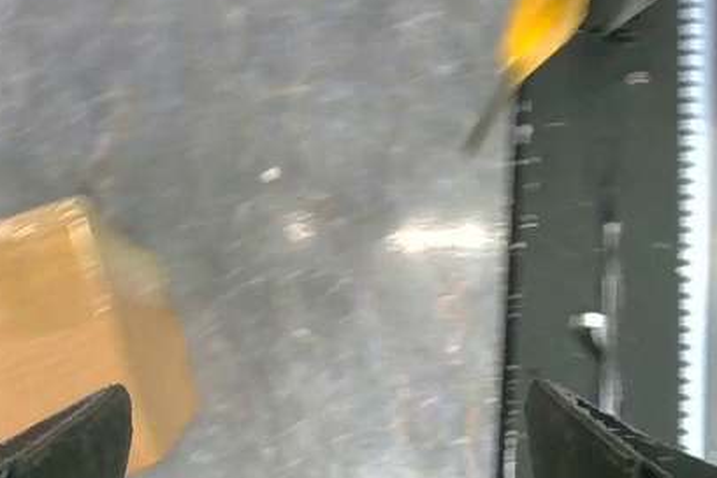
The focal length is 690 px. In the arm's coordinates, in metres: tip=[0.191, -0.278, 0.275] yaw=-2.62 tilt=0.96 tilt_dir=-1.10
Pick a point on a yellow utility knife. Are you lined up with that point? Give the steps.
Yellow utility knife: pixel (549, 9)
Where the gripper would land if it went straight down: (299, 380)
Offset right in the picture ~ 0.029 m
Offset up in the picture ~ 0.059 m
Picture right, in the arm's axes = (cos(yaw), sin(yaw)) = (cos(-2.62), sin(-2.62)) = (-0.867, -0.498)
Picture up, in the arm's axes = (-sin(yaw), cos(yaw)) = (0.498, -0.867)
Move = offset right * picture right + offset up * picture up = 0.029 * (-0.867, -0.498) + 0.059 * (0.498, -0.867) = (0.004, -0.066) m
Target = tip + move = (0.191, -0.278) + (0.004, -0.066) = (0.195, -0.344) m
Length of the move = sqrt(0.004**2 + (-0.066)**2) = 0.066 m
Lined up (within 0.02 m)? 0.066 >= 0.02, so no
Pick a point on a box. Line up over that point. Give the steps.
Box: pixel (57, 313)
Where the gripper would land if it went straight down: (299, 380)
Offset right in the picture ~ -0.084 m
Offset up in the picture ~ 0.025 m
Picture right, in the arm's axes = (cos(yaw), sin(yaw)) = (cos(-2.62), sin(-2.62)) = (-0.867, -0.498)
Picture up, in the arm's axes = (-sin(yaw), cos(yaw)) = (0.498, -0.867)
Move = offset right * picture right + offset up * picture up = -0.084 * (-0.867, -0.498) + 0.025 * (0.498, -0.867) = (0.085, 0.020) m
Target = tip + move = (0.191, -0.278) + (0.085, 0.020) = (0.276, -0.258) m
Length of the move = sqrt(0.085**2 + 0.020**2) = 0.087 m
Lined up before the move (within 0.02 m)? 0.087 >= 0.02, so no
